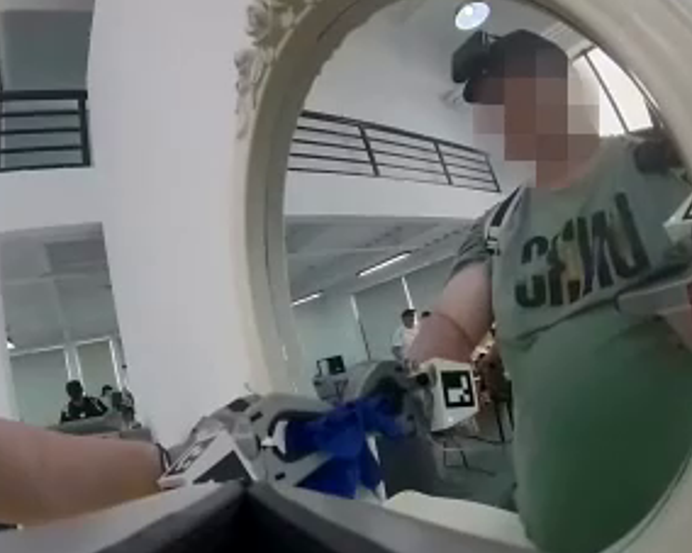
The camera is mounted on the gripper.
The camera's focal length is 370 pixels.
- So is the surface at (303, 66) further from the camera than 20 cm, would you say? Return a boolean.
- True
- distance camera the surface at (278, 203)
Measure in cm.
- 49.2 cm.
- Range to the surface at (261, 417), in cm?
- 34.0 cm.
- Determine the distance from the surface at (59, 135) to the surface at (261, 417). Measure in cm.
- 297.2 cm.
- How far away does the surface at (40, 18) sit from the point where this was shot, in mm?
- 2290 mm.
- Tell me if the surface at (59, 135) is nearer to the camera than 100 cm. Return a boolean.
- False
